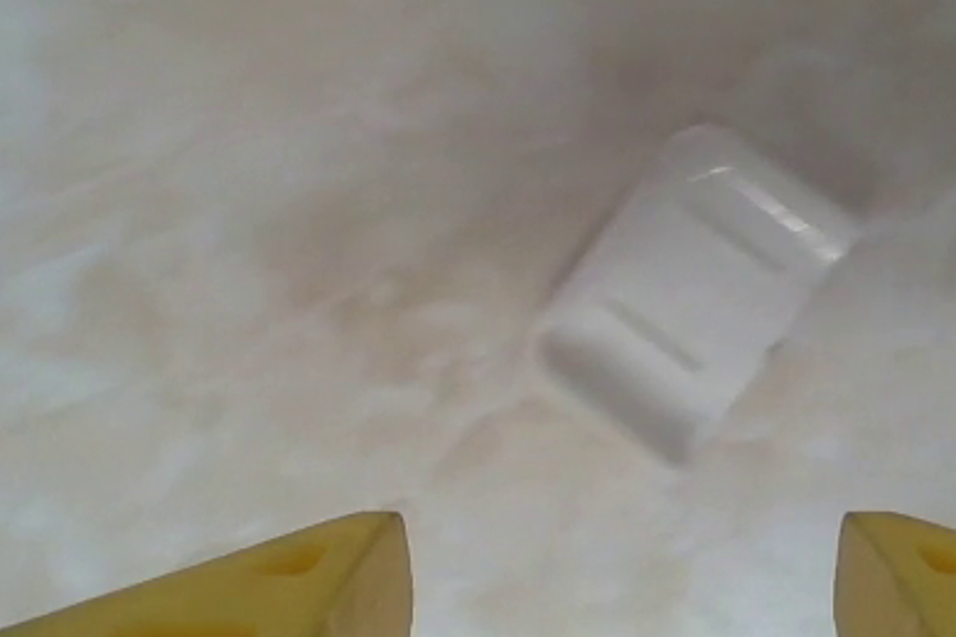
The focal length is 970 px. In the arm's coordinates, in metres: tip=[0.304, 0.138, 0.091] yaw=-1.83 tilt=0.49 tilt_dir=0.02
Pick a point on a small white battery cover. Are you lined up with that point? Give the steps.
Small white battery cover: at (696, 320)
Spot straight below the gripper: (686, 396)
Gap right in the picture ~ 0.002 m
Gap up in the picture ~ 0.014 m
Picture right, in the arm's axes = (cos(yaw), sin(yaw)) = (cos(-1.83), sin(-1.83)) = (-0.256, -0.967)
Picture up, in the arm's axes = (-sin(yaw), cos(yaw)) = (0.967, -0.256)
Move = gap right * picture right + gap up * picture up = 0.002 * (-0.256, -0.967) + 0.014 * (0.967, -0.256) = (0.013, -0.006) m
Goal = tip + move = (0.304, 0.138) + (0.013, -0.006) = (0.317, 0.132) m
Distance to move = sqrt(0.013**2 + (-0.006)**2) = 0.014 m
Lined up (within 0.02 m)? 0.014 < 0.02, so yes
